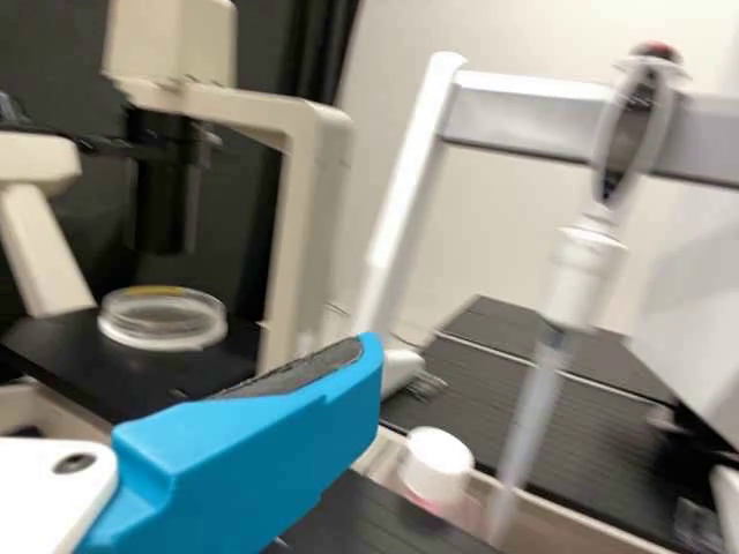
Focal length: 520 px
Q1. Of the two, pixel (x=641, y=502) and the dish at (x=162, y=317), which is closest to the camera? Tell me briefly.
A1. Pixel (x=641, y=502) sits closer.

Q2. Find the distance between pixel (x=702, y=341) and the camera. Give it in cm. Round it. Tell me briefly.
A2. Around 37 cm.

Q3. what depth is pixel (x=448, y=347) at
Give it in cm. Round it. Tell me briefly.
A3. Around 56 cm.

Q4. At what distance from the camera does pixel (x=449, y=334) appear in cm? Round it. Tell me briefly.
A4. It's 60 cm away.

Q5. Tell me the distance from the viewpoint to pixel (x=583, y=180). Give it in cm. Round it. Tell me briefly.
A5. Close to 88 cm.

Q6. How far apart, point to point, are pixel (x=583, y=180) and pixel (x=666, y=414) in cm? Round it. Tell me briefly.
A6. Looks like 52 cm.

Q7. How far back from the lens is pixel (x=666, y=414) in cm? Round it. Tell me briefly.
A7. It's 45 cm away.

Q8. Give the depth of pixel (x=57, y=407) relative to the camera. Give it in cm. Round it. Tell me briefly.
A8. The depth is 41 cm.

